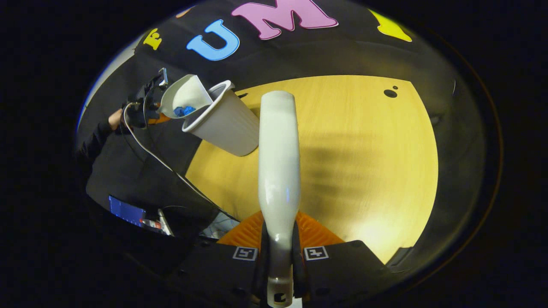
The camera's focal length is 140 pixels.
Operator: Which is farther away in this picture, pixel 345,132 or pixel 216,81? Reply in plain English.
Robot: I'd go with pixel 216,81.
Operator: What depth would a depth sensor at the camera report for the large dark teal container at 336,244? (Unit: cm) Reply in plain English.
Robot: I can't find the large dark teal container in this picture.
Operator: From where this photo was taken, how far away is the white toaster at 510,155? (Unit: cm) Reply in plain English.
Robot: I can't find the white toaster in this picture.
